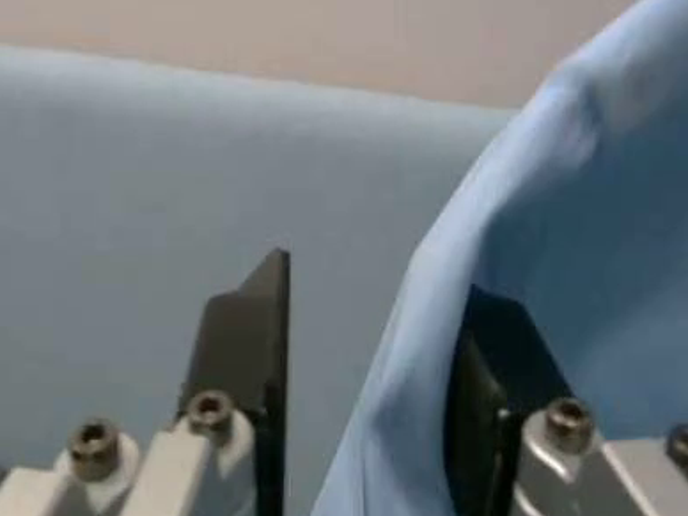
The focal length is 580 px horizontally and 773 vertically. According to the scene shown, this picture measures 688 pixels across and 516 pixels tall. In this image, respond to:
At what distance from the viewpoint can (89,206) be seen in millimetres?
594

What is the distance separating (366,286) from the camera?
559mm

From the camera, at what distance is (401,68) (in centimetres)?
64.6

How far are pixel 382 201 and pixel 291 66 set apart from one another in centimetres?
19.1

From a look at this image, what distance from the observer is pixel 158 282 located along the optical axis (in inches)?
23.21

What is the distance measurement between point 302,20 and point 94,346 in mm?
355

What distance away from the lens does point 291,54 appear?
66.0 cm

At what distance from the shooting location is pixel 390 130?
1.800ft

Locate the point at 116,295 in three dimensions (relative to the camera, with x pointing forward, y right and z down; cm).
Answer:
(59.7, -24.4, 3.0)

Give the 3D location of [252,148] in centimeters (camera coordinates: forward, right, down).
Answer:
(56.5, -9.1, -8.0)

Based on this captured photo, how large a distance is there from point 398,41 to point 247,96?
179 millimetres

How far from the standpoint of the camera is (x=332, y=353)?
22.42 inches

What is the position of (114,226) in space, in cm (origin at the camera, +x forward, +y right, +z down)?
(59.2, -24.3, -2.5)

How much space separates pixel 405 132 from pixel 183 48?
292 millimetres

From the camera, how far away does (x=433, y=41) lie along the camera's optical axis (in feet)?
2.092

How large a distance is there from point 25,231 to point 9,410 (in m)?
0.158

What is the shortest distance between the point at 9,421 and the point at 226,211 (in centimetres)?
32.3

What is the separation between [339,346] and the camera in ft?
1.862
